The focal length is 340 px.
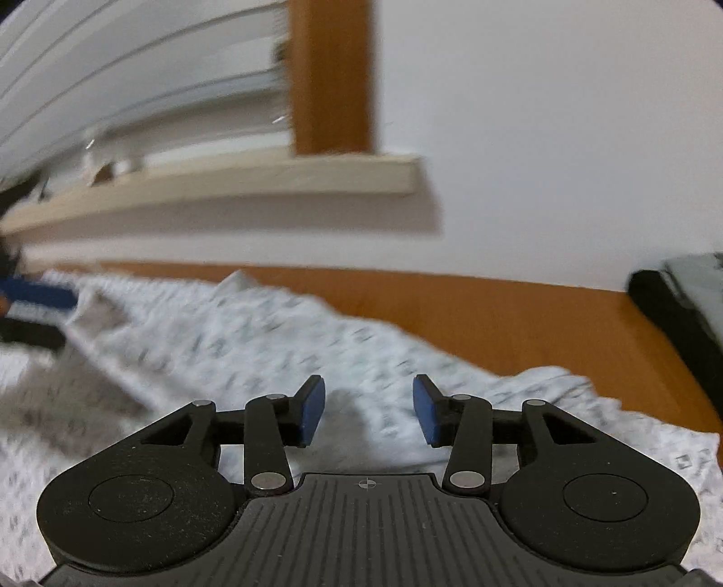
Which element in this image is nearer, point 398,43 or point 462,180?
point 398,43

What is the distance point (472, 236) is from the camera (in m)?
0.30

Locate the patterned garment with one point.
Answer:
(253,334)

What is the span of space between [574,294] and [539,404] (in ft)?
0.86

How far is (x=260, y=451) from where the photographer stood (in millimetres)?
65

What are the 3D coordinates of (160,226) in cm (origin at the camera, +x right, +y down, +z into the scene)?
(-24.9, -9.0, 34.0)

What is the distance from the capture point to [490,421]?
0.08 m

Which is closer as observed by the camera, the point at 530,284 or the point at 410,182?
the point at 410,182

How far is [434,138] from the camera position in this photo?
0.848ft

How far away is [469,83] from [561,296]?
21.0cm

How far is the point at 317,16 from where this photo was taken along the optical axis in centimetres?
20.1

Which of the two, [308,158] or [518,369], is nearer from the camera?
[518,369]

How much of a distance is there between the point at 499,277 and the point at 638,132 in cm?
21.4

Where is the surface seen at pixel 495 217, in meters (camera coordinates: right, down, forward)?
(0.113, -0.077, 0.288)

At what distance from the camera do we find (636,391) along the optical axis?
182mm

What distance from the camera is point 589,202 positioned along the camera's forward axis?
26.3cm

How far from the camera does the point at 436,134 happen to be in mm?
256

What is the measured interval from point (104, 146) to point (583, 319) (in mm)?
620
